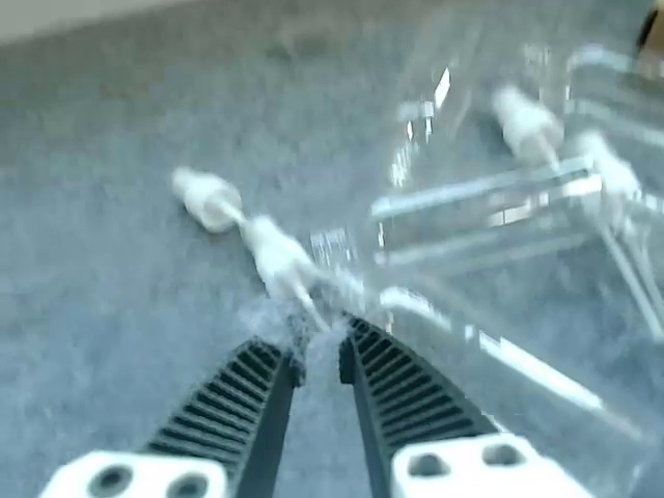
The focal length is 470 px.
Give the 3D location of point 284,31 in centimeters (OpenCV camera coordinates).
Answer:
(-3.4, -15.4, 33.6)

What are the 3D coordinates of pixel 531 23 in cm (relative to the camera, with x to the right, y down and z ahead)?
(12.2, -13.8, 28.9)

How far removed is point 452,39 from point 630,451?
243mm

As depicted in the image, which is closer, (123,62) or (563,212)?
(563,212)

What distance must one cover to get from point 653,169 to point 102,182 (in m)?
0.290

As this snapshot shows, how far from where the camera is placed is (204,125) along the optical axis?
0.293m

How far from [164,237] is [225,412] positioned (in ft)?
0.549

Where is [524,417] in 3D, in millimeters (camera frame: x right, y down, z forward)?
(67, 59, 164)

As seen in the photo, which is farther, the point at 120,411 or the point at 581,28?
the point at 581,28

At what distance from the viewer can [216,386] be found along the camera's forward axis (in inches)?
4.06

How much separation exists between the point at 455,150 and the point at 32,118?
29.5 cm

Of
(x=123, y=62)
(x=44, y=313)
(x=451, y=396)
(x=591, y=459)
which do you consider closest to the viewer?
(x=451, y=396)

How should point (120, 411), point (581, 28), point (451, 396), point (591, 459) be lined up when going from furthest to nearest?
point (581, 28), point (120, 411), point (591, 459), point (451, 396)

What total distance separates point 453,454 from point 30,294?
240mm

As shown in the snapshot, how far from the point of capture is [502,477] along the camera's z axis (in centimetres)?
7.1

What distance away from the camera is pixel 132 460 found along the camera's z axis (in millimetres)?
76

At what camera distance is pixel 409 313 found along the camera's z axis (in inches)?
7.39

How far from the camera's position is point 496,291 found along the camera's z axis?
19.3 cm

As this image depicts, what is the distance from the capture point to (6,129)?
0.333 m

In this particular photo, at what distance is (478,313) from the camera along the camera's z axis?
18.9 centimetres

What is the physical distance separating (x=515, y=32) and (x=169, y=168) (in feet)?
0.734

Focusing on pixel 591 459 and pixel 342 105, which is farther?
pixel 342 105

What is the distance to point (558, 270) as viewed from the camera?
193mm
